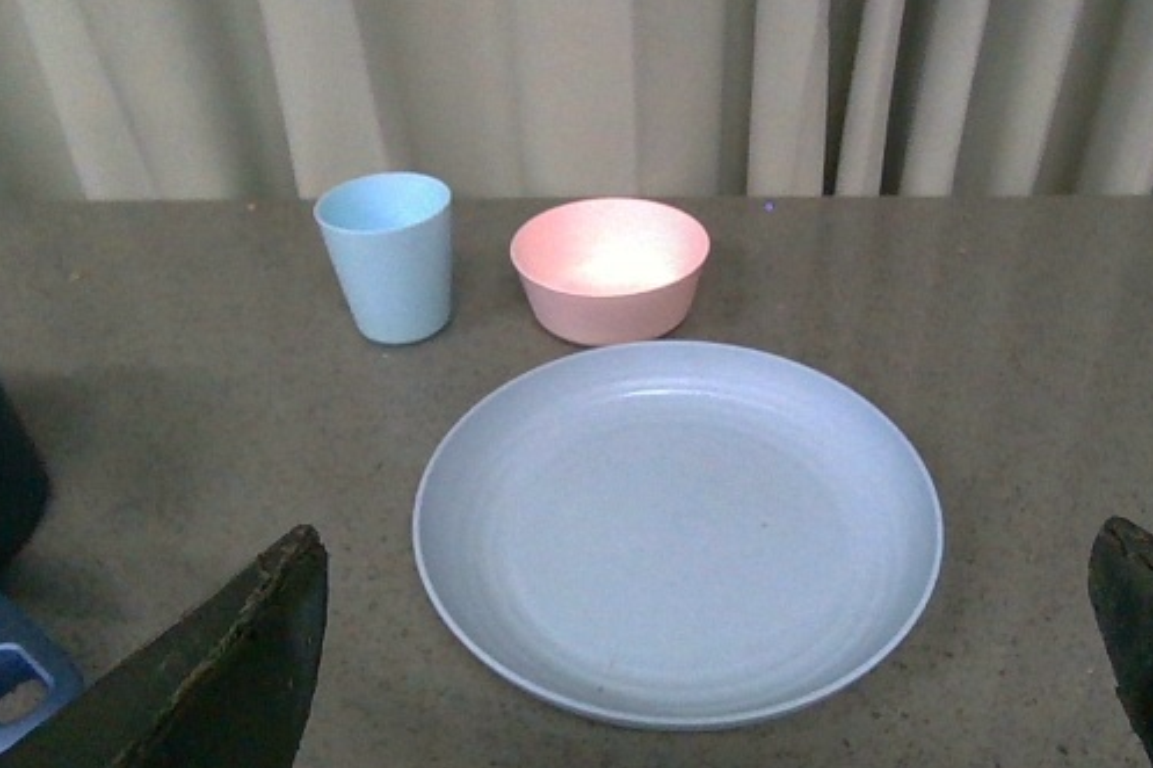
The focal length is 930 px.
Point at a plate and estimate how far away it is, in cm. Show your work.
Location: (683, 537)
Edges: (414, 535), (943, 535)
Size in pixels = 943 - 414 = 529 px
Physical size ≈ 22.0 cm
Depth = focal length * physical size / size in pixels = 930 * 22.0 / 529 = 38.7 cm
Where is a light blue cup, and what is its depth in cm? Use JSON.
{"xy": [414, 242], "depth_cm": 51.6}
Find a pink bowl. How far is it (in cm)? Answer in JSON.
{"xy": [611, 265], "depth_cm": 61.6}
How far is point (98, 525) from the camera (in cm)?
43.6
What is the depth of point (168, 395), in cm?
52.3
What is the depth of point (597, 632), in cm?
37.3
